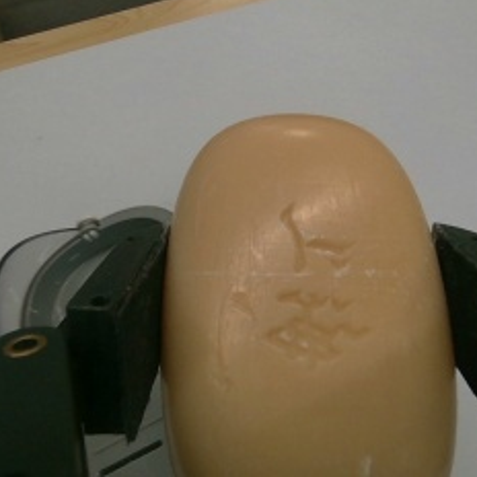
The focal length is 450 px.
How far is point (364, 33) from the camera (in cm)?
35.6
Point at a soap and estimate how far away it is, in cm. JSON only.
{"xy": [309, 371], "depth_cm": 6.7}
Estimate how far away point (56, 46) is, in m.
0.377
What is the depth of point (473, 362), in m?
0.078
